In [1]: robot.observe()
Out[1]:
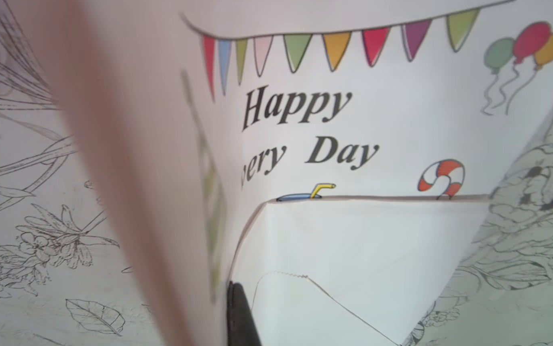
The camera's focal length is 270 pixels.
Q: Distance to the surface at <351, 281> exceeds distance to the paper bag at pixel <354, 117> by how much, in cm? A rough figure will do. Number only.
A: 7
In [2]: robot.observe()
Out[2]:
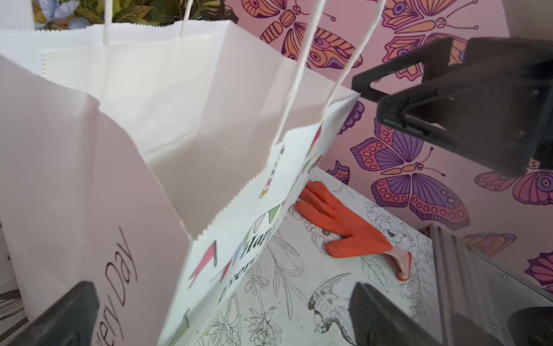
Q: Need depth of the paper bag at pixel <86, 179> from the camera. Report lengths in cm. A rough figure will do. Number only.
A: 10
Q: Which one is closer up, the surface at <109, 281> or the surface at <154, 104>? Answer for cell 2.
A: surface at <109, 281>
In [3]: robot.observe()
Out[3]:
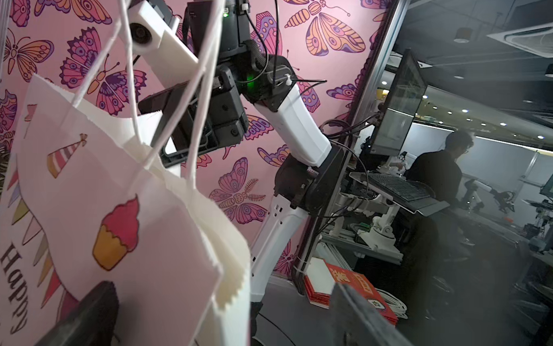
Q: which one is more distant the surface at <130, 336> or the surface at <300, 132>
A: surface at <300, 132>
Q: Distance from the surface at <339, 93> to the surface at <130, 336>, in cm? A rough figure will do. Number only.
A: 77
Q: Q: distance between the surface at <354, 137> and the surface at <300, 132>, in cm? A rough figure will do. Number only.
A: 40
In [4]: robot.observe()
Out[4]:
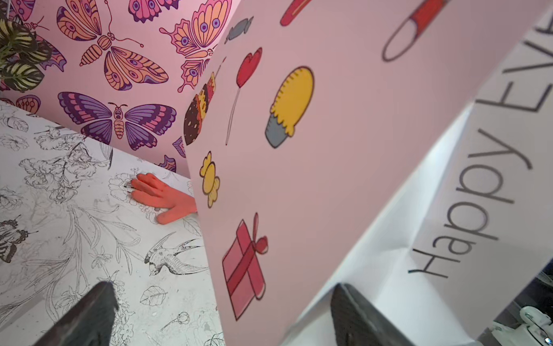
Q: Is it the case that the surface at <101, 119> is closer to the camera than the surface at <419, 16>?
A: No
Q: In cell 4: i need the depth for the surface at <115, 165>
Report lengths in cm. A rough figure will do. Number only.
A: 61
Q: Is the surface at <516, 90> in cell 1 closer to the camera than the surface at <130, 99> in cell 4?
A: Yes
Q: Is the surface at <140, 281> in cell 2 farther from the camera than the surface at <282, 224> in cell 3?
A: No
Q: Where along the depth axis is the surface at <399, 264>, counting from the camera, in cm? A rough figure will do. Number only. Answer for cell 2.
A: 51
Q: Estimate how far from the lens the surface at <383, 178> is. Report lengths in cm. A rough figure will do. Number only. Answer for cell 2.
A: 65
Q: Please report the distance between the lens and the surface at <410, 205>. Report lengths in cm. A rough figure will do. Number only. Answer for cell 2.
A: 65
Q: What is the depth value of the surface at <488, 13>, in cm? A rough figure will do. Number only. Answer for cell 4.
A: 7
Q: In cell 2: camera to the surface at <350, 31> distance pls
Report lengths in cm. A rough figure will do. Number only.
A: 54
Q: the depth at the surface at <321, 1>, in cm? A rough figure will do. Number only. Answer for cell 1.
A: 9
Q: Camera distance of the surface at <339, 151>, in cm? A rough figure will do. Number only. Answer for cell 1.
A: 13
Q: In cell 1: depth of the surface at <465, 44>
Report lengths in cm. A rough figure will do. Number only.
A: 11
